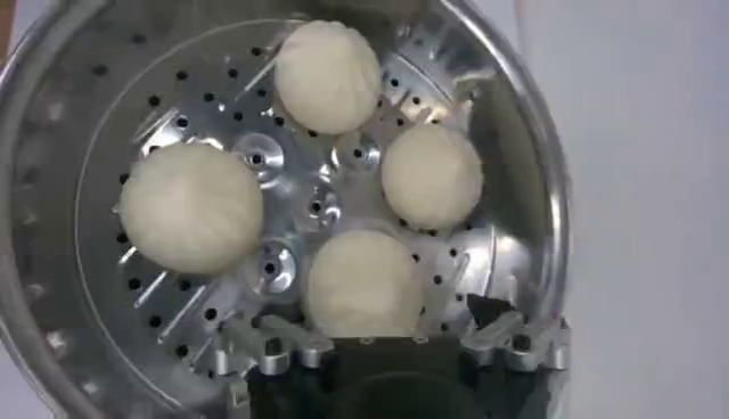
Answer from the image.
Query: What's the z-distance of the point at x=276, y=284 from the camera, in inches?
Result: 9.4
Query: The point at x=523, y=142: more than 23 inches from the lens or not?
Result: Nope
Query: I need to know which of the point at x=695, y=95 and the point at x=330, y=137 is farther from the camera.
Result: point at x=695, y=95
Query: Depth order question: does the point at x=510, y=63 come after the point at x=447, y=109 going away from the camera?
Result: Nope
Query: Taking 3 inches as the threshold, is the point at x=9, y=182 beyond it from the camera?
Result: Yep
